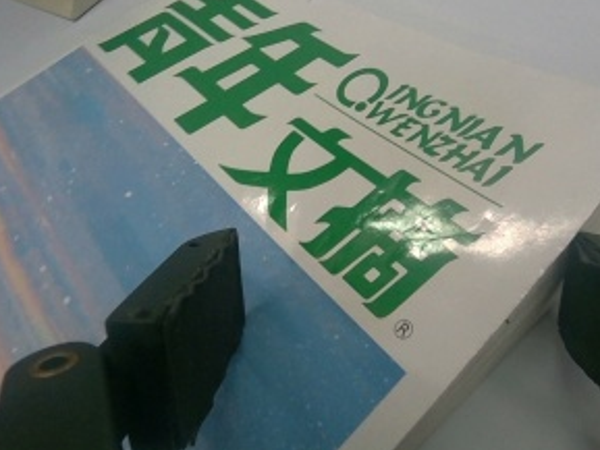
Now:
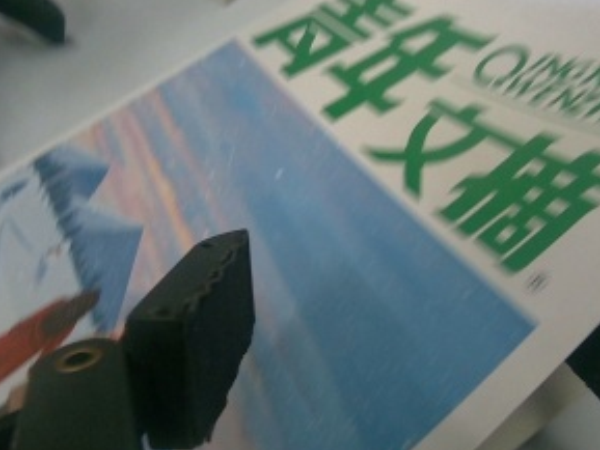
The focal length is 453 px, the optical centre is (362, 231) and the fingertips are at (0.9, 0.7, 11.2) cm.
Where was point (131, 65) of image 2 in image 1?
out of view
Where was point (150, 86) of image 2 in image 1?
out of view
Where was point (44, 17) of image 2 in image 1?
out of view
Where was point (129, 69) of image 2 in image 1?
out of view
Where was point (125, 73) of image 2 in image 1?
out of view
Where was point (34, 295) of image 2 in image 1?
out of view
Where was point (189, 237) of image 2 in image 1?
[22, 274]
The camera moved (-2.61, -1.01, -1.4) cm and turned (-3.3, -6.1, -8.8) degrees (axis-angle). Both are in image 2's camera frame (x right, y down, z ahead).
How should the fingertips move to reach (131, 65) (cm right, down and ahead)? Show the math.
In image 1: out of view, so can't triangulate
Depth by eye ≈ 22.4 cm
Right of the camera = (x − centre x) × depth ÷ focal length = (131 − 362) × 22.4 ÷ 453 = -11.4 cm
Down from the camera = (y − centre y) × depth ÷ focal length = (65 − 231) × 22.4 ÷ 453 = -8.2 cm
From the fingertips = (right, down, depth) − fingertips = (-11.4, -8.2, 22.4) − (0.9, 0.7, 11.2) = (-12.3, -8.9, 11.2) cm
If I closed now, would that point be between the fingertips? no
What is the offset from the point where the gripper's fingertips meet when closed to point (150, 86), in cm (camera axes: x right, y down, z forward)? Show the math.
In image 1: out of view, so can't triangulate
Depth by eye ≈ 20.9 cm
Right of the camera ≈ -9.9 cm
Down from the camera ≈ -6.8 cm
From the fingertips = (right, down, depth) − fingertips = (-9.9, -6.8, 20.9) − (0.9, 0.7, 11.2) = (-10.8, -7.5, 9.7) cm
If I closed now, would that point be between the fingertips? no
